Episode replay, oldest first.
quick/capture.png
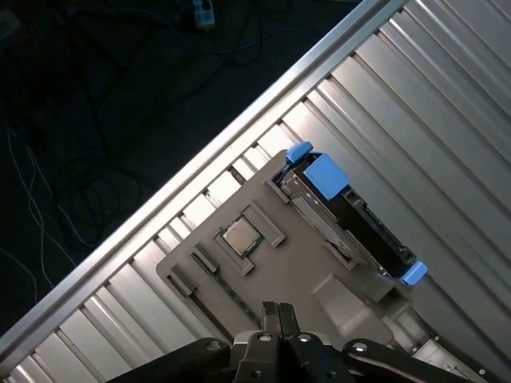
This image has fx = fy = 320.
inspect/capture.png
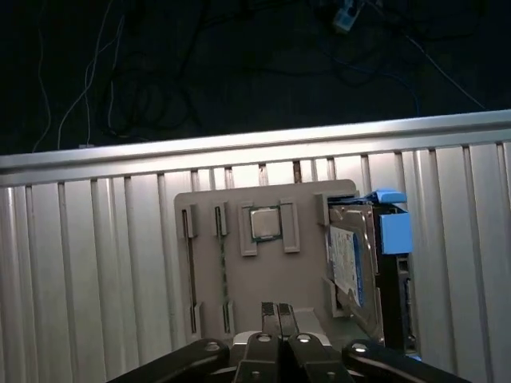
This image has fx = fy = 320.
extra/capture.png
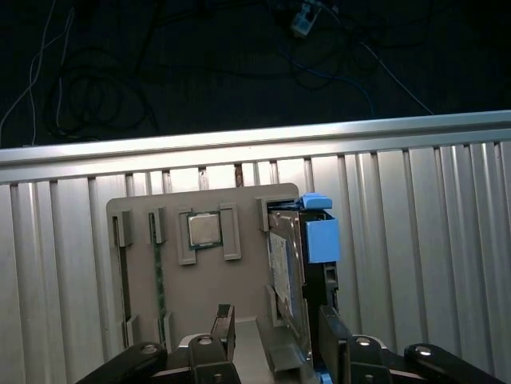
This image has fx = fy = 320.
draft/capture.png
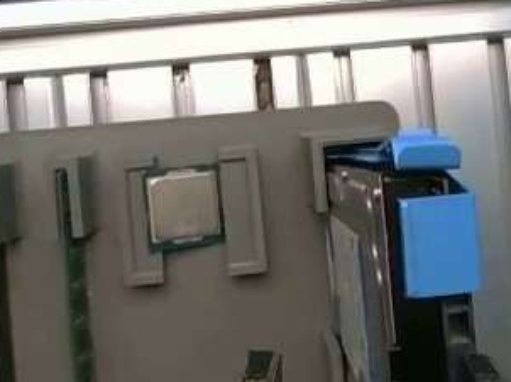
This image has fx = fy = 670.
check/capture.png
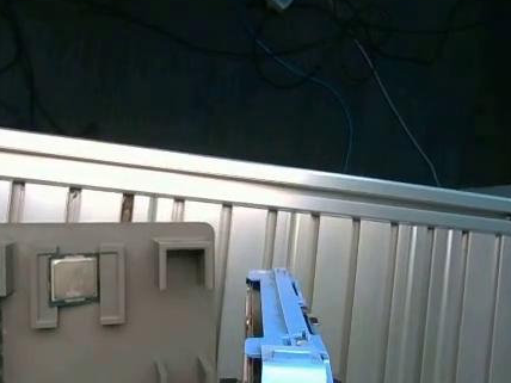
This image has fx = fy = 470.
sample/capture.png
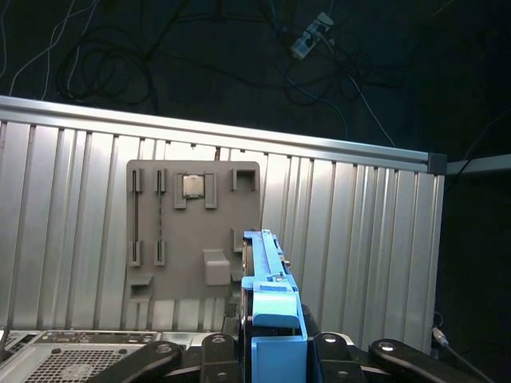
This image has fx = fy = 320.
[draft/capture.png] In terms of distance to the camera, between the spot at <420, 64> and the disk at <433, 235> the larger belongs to the spot at <420, 64>.
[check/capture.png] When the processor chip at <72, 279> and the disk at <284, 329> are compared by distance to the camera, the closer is the disk.
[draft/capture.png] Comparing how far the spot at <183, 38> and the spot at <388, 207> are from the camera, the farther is the spot at <183, 38>.
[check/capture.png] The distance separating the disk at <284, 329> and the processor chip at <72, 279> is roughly 10 inches.
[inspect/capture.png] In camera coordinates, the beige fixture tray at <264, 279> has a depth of 14 inches.
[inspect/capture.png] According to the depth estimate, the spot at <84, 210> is 15 inches from the camera.
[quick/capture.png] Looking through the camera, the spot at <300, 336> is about 4 inches away.
